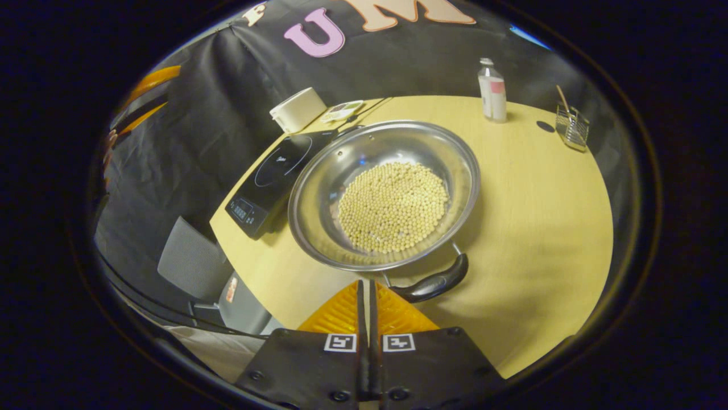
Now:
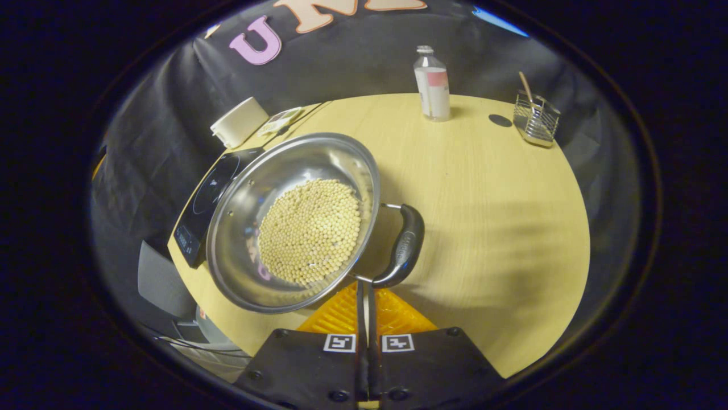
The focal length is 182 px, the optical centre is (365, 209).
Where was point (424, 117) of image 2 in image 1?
[485, 118]
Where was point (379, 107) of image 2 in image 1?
[443, 106]
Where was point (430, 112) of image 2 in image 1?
[491, 114]
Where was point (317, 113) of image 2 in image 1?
[381, 107]
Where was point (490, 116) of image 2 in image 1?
[537, 122]
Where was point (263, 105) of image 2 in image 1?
[321, 96]
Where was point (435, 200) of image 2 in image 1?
[505, 185]
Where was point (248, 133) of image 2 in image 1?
[308, 120]
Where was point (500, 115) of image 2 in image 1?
[545, 122]
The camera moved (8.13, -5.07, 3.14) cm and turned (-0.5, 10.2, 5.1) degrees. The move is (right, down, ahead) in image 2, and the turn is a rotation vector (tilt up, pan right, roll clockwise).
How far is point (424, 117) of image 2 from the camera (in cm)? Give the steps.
Same point in image 1: (485, 118)
Lens distortion: too large to triangulate
Estimated depth ~ 34.2 cm
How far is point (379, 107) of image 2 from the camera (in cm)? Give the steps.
Same point in image 1: (443, 106)
Lens distortion: too large to triangulate
Estimated depth ~ 41.9 cm
